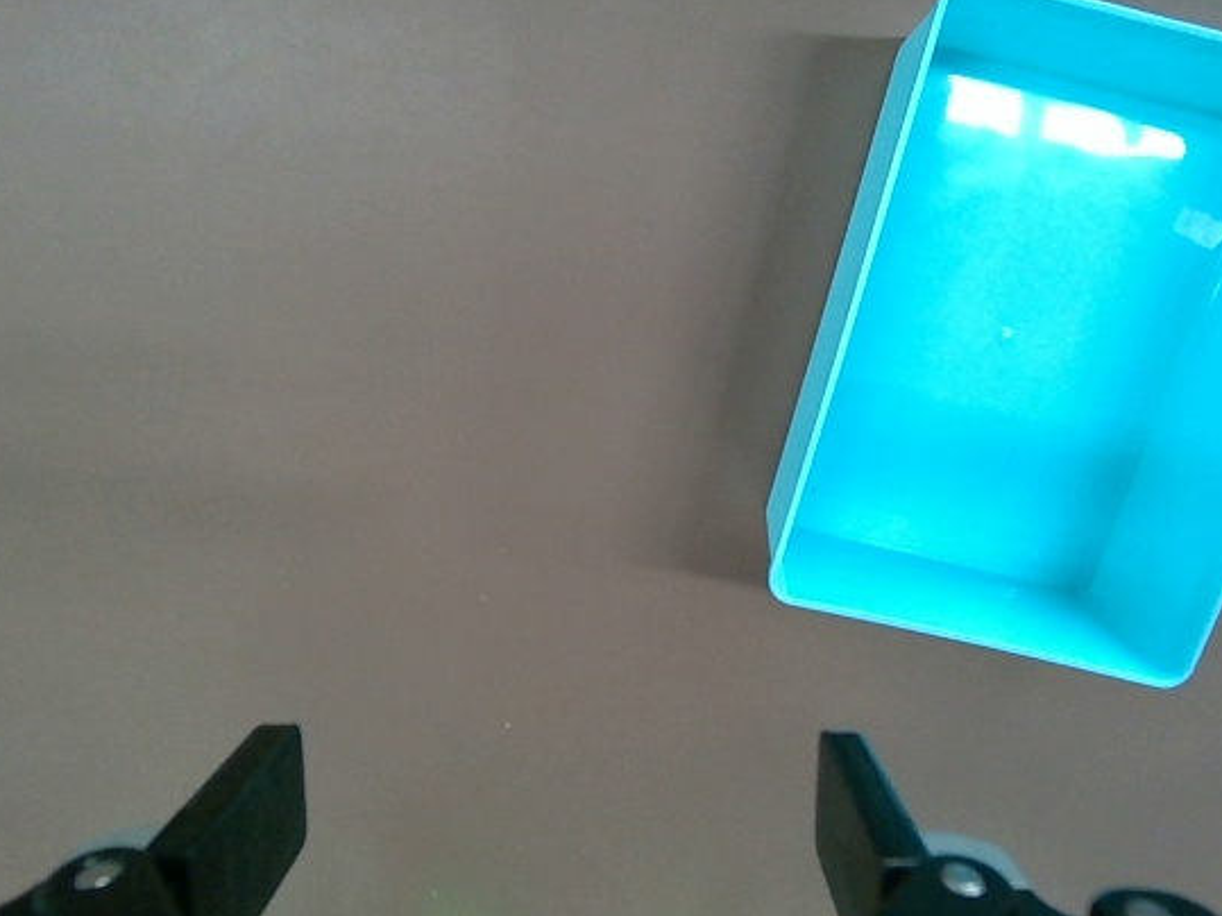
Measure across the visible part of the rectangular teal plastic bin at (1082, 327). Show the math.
Real size ≈ 31.8 cm
Opposite edges: (990, 646), (1169, 18)
Size in pixels = √((1169 - 990)² + (646 - 18)²) = 653 px
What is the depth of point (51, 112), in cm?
51.7
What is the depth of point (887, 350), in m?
0.537
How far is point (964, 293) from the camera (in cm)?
52.7
